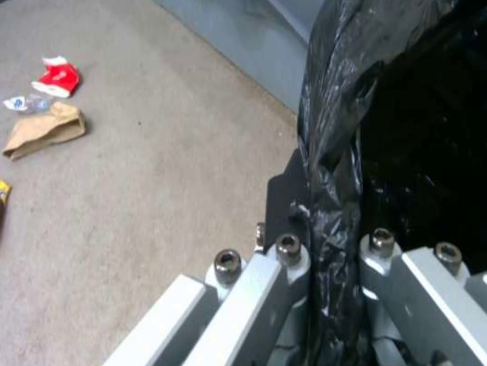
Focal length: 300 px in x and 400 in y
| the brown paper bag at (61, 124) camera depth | 73 centimeters |
